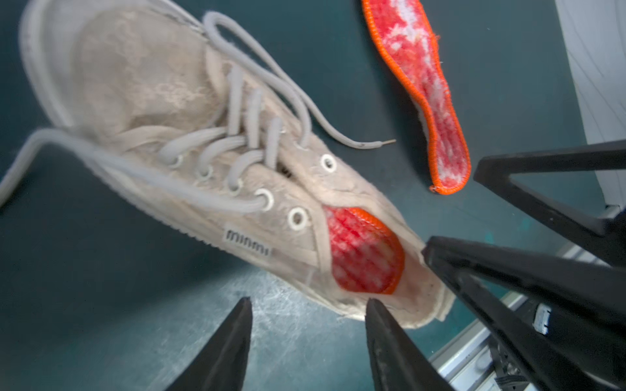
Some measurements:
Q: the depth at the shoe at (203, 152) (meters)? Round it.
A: The camera is 0.10m from the shoe at (203, 152).
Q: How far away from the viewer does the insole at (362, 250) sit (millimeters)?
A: Roughly 118mm from the viewpoint.
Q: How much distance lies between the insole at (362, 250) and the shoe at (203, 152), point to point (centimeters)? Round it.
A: Close to 9cm.
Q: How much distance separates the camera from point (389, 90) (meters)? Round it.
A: Depth: 0.21m.
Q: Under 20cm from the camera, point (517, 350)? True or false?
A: True.
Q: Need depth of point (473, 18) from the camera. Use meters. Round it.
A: Roughly 0.27m.
